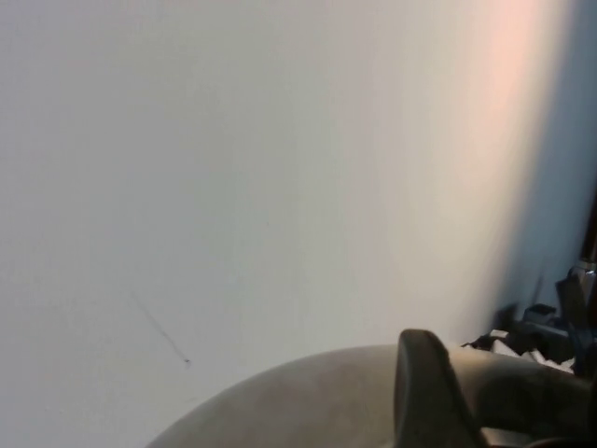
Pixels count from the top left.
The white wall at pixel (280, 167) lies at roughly 60.7 centimetres from the camera.
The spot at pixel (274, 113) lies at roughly 57.9 centimetres from the camera.
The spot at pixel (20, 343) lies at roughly 42.5 centimetres from the camera.
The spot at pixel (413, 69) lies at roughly 76.3 centimetres from the camera.
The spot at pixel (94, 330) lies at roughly 47.8 centimetres from the camera.
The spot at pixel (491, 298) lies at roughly 126.8 centimetres from the camera.
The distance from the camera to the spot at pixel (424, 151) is 85.0 centimetres.
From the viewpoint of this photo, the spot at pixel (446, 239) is 99.7 centimetres away.
